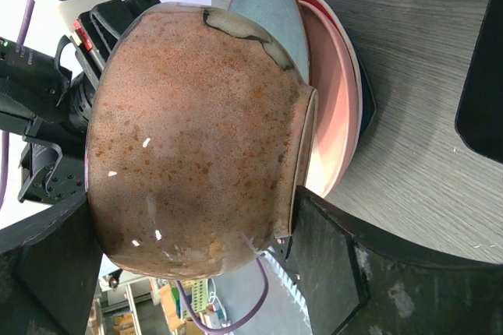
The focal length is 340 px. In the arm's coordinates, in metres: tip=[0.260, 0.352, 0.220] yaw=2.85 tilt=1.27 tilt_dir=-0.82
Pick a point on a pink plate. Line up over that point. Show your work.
Pink plate: at (332, 69)
Spot straight below the gripper: (502, 136)
Offset right in the picture ≈ -0.100 m
Offset up in the picture ≈ 0.030 m
Picture right, in the arm's axes = (cos(yaw), sin(yaw)) = (cos(2.85), sin(2.85)) = (-0.958, 0.287)
Picture up, in the arm's axes = (-sin(yaw), cos(yaw)) = (-0.287, -0.958)
Move = offset right × picture right + offset up × picture up = -0.100 × (-0.958, 0.287) + 0.030 × (-0.287, -0.958) = (0.087, -0.057) m
Goal = tip + move = (0.260, 0.352) + (0.087, -0.057) = (0.347, 0.295) m
Length of the move = √(0.087² + (-0.057)²) = 0.104 m
Lined up to begin with (within 0.02 m)? 0.104 ≥ 0.02, so no
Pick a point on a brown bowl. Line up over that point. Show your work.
Brown bowl: at (206, 104)
Spot straight below the gripper: (502, 136)
Offset right in the picture ≈ 0.029 m, ignoring height (the point only appears left of the landing spot because of the viewpoint)
Offset up in the picture ≈ 0.044 m
Picture right, in the arm's axes = (cos(yaw), sin(yaw)) = (cos(2.85), sin(2.85)) = (-0.958, 0.287)
Picture up, in the arm's axes = (-sin(yaw), cos(yaw)) = (-0.287, -0.958)
Move = offset right × picture right + offset up × picture up = 0.029 × (-0.958, 0.287) + 0.044 × (-0.287, -0.958) = (-0.040, -0.034) m
Goal = tip + move = (0.260, 0.352) + (-0.040, -0.034) = (0.220, 0.318) m
Length of the move = √((-0.040)² + (-0.034)²) = 0.052 m
Lined up to begin with (within 0.02 m)? 0.052 ≥ 0.02, so no
